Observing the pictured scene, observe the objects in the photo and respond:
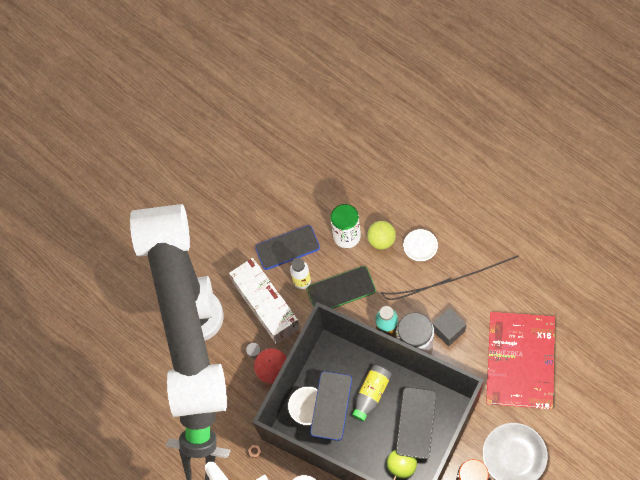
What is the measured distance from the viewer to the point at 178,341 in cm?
221.8

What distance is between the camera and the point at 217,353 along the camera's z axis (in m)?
2.623

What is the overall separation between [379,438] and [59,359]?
775 mm

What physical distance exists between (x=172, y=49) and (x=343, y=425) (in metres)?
1.121

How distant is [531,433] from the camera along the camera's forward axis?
2.484 meters

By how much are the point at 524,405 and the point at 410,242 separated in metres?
0.469

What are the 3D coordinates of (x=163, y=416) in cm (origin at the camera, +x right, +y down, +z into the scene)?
(-35.9, 40.5, 257.5)

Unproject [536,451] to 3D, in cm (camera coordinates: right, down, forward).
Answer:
(47.7, 46.6, 247.8)

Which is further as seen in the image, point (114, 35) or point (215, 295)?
point (114, 35)

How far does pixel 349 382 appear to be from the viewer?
248.3cm

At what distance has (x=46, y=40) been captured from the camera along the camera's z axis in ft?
9.790

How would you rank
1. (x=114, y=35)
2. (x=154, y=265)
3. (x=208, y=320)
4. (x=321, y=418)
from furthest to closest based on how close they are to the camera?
(x=114, y=35)
(x=208, y=320)
(x=321, y=418)
(x=154, y=265)

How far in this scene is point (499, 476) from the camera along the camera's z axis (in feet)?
8.062

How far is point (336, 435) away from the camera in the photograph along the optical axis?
8.006ft

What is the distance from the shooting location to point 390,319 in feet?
8.165

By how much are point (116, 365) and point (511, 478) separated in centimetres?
94.0

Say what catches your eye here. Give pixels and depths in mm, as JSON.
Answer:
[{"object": "block", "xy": [449, 327], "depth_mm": 2551}, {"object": "can", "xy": [345, 225], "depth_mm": 2591}]

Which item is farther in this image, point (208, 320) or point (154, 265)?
point (208, 320)
